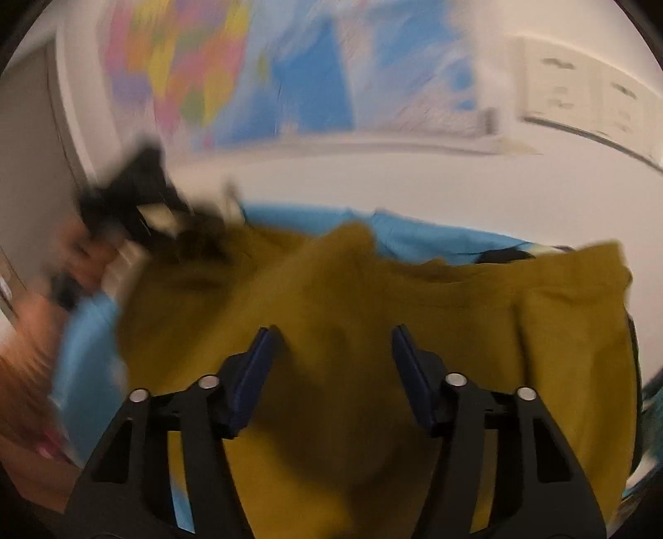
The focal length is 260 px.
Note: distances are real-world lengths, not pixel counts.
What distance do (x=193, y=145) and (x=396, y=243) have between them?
0.41m

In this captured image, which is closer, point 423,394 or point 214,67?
point 423,394

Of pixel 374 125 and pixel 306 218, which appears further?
pixel 306 218

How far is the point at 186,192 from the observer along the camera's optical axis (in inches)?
19.63

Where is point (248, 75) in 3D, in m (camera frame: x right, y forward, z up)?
(-0.111, 0.256, 0.262)

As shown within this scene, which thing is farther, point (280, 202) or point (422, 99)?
point (280, 202)

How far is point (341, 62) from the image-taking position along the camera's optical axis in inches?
8.28

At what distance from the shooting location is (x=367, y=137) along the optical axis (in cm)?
26.9

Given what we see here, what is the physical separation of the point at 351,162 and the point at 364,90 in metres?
0.10

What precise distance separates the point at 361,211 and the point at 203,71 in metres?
0.34

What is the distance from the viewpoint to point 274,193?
39.6 cm

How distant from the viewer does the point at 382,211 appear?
32.9 cm

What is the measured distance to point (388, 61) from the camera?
191 mm

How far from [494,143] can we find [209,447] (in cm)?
31.2

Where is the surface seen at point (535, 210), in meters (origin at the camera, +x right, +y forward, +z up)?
(0.241, 0.222, 0.070)

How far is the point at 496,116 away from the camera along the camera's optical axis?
184 millimetres

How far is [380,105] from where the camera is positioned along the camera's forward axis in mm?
234
